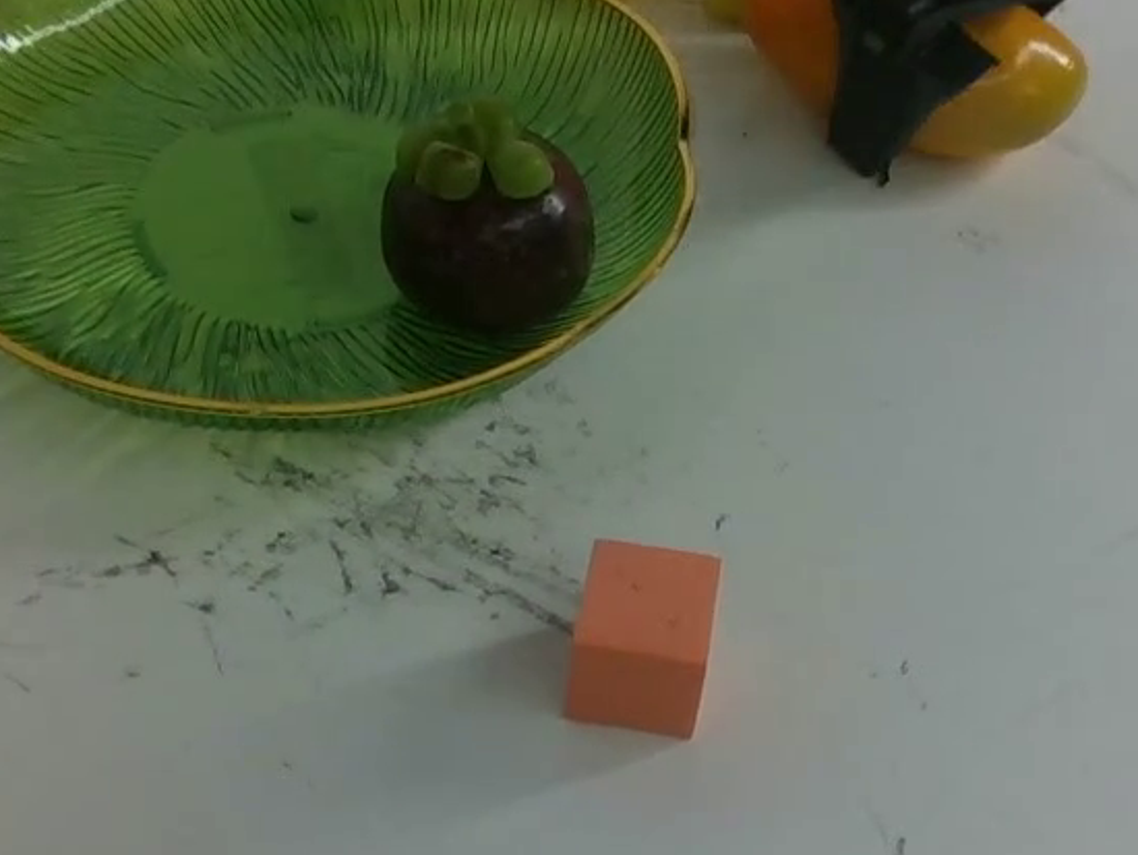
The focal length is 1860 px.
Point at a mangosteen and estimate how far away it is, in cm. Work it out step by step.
Pixel: (489, 214)
Opposite edges: (487, 100), (487, 332)
Span in pixels = 332 − 100 = 232 px
Physical span ≈ 6.5 cm
Depth = focal length × physical span ÷ span in pixels = 1860 × 6.5 ÷ 232 = 52.1 cm
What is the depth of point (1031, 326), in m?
0.608
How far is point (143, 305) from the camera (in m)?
0.567
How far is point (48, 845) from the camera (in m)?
0.458
